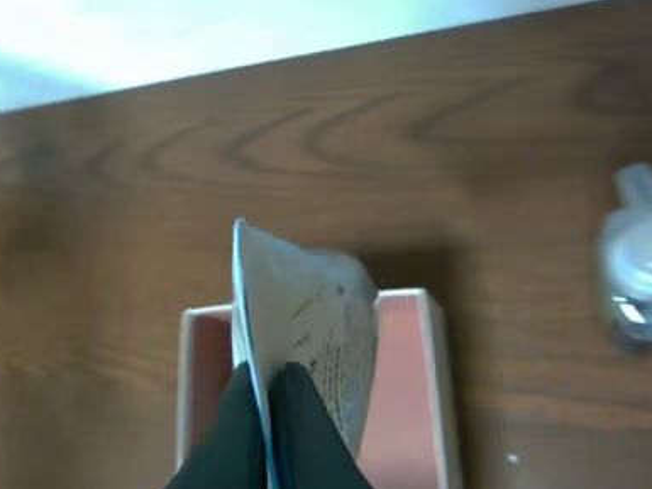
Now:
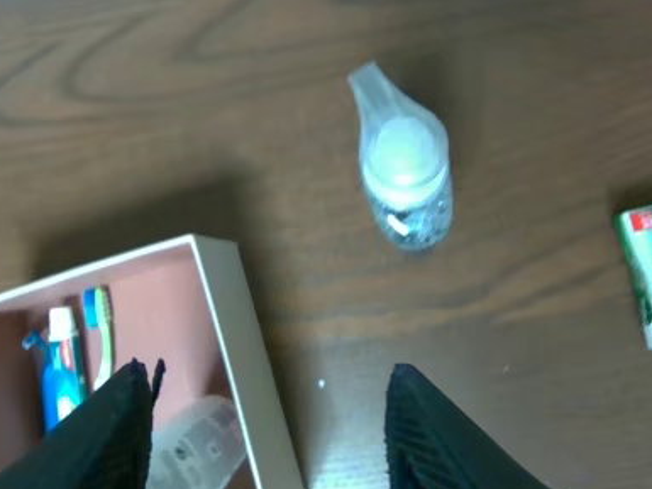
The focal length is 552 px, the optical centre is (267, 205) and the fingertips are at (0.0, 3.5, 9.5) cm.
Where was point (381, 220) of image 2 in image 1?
[614, 307]
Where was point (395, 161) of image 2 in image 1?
out of view
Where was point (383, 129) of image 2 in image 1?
[649, 219]
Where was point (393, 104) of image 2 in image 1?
out of view
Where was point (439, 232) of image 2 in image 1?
out of view
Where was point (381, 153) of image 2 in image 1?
[641, 241]
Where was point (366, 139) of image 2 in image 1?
[623, 227]
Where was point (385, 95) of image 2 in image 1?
out of view
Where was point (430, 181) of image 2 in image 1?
out of view
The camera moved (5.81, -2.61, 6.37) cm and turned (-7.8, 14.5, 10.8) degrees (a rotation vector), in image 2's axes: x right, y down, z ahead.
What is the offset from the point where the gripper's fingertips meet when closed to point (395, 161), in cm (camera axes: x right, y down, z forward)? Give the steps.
Match in image 1: out of view, so can't triangulate
Depth by eye ≈ 23.3 cm
Right of the camera = (x − centre x) × depth / focal length = (395 − 267) × 23.3 / 552 = 5.4 cm
Down from the camera = (y − centre y) × depth / focal length = (161 − 205) × 23.3 / 552 = -1.9 cm
Offset = (right, down, depth) − fingertips = (5.4, -1.9, 23.3) − (0.0, 3.5, 9.5) = (5.4, -5.4, 13.8) cm
Between the fingers? no
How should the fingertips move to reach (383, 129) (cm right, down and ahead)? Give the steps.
Match in image 1: (649, 219)
Lens distortion: small
Without the rotation = (649, 219) rotated by (7.8, -14.5, -10.8) degrees = (464, 95)
Shift in x = 464 − 383 = 81 px
Pixels from centre = 464 − 267 = 197 px
Depth = (focal length × move right − pixels from centre × move ahead) / shift = (552 × 5.81 − 197 × 6.37) / 81 = (3207.12 − 1254.89) / 81 = 1952.23 / 81 = 24.1 cm
Right of the camera = (x − centre x) × depth / focal length = (383 − 267) × 24.1 / 552 = 5.1 cm
Down from the camera = (y − centre y) × depth / focal length = (129 − 205) × 24.1 / 552 = -3.3 cm
Offset = (right, down, depth) − fingertips = (5.1, -3.3, 24.1) − (0.0, 3.5, 9.5) = (5.1, -6.8, 14.6) cm
Between the fingers? no
